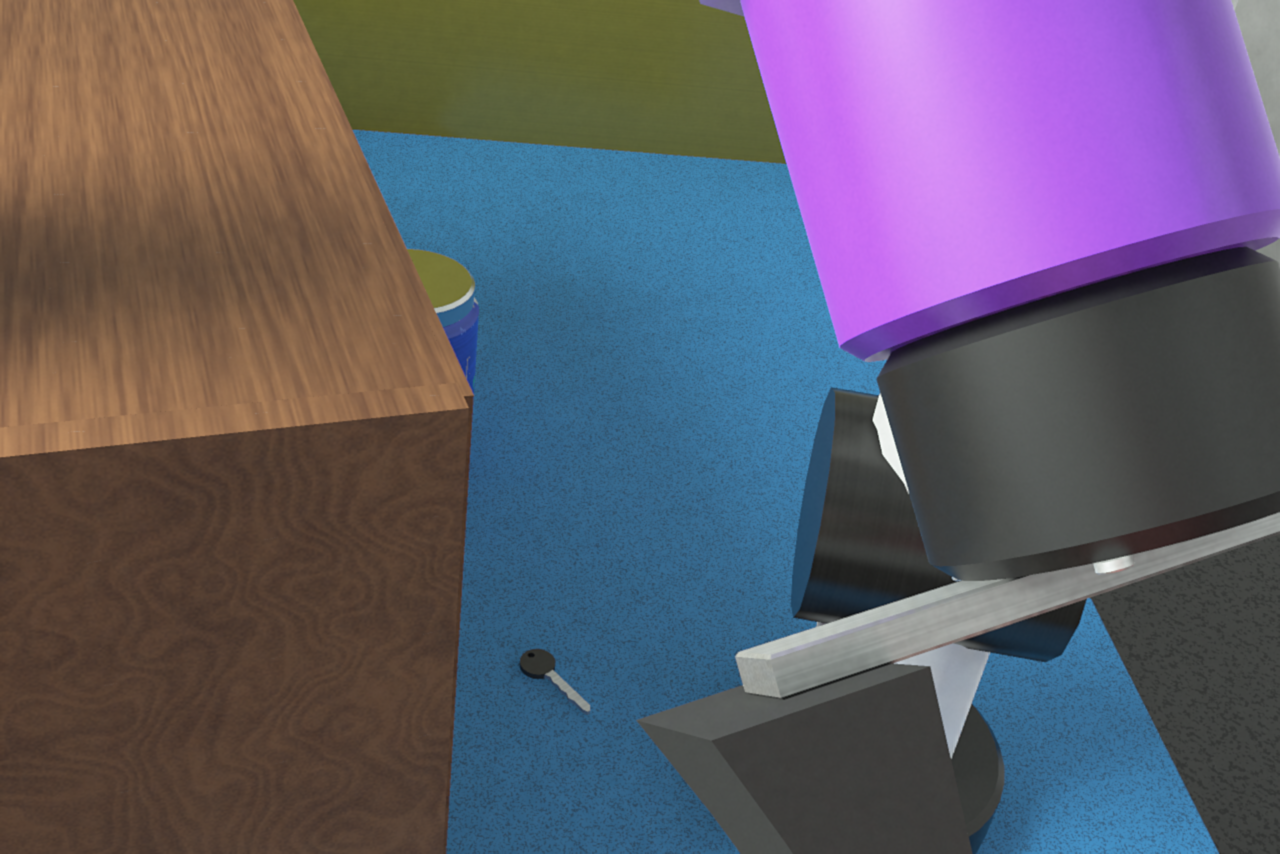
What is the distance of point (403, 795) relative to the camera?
0.517m

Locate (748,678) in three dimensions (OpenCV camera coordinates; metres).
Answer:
(0.015, 0.034, 0.186)

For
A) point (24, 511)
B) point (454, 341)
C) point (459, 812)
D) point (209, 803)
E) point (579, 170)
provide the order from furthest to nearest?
point (579, 170)
point (454, 341)
point (459, 812)
point (209, 803)
point (24, 511)

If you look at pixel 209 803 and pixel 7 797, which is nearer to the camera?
pixel 7 797

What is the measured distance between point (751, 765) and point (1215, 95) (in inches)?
4.05

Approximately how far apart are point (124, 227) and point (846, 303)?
367 mm

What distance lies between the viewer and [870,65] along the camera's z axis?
181 millimetres

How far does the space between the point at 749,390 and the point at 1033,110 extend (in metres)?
0.830

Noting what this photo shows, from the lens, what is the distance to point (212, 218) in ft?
1.650

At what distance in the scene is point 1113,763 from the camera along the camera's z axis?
74.1 cm

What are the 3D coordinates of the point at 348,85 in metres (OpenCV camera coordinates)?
(-0.267, -0.313, 1.263)

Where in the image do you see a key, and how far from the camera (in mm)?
[546, 670], 742 mm

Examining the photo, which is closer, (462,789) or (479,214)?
(462,789)

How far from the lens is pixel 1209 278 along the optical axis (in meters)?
0.176

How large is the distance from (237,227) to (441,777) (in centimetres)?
21.7

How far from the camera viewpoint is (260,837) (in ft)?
1.650

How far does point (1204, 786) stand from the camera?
6.049 feet

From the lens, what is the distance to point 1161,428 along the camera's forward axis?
17.3 cm
